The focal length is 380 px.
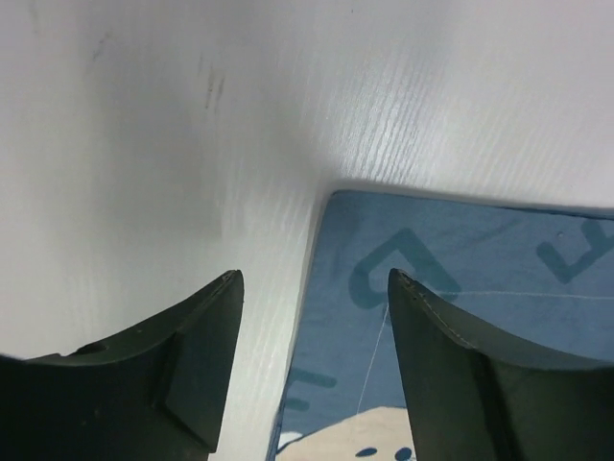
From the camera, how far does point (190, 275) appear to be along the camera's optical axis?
17.1cm

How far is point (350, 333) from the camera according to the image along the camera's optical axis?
20.4cm

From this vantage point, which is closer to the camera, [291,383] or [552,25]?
[552,25]

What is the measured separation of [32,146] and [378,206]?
0.14 metres

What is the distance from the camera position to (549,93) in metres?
0.15

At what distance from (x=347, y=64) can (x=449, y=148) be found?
5.6cm

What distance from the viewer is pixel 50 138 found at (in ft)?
0.44

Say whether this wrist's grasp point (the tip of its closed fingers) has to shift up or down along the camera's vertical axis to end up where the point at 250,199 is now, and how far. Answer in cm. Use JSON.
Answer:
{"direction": "up", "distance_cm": 3.2}

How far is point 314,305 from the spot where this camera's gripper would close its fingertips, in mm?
45

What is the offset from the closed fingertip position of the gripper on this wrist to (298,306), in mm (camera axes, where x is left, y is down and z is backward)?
(8, 19, -40)

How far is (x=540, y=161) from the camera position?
6.57 inches

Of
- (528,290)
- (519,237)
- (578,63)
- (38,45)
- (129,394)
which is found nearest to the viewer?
(129,394)

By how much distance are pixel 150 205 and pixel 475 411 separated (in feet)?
0.44

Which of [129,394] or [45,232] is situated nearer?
[129,394]

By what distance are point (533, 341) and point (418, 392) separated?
166 mm

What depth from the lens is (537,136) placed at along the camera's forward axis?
16.1cm

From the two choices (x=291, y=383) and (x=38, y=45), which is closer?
(x=38, y=45)

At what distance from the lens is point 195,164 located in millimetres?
146

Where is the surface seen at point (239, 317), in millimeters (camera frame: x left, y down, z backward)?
(28, 33, -144)

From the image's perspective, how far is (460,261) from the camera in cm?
18.9

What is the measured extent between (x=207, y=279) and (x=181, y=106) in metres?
0.08

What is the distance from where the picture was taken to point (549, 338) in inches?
9.10

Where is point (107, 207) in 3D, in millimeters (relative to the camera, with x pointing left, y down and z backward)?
(82, -9, -150)

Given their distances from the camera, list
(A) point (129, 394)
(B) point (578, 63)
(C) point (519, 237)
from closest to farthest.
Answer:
(A) point (129, 394) < (B) point (578, 63) < (C) point (519, 237)

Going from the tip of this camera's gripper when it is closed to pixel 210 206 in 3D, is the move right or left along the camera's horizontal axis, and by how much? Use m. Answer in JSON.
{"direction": "left", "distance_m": 0.043}

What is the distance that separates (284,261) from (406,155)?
0.236ft

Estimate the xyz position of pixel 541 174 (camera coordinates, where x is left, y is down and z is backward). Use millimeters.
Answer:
(-105, -26, -171)
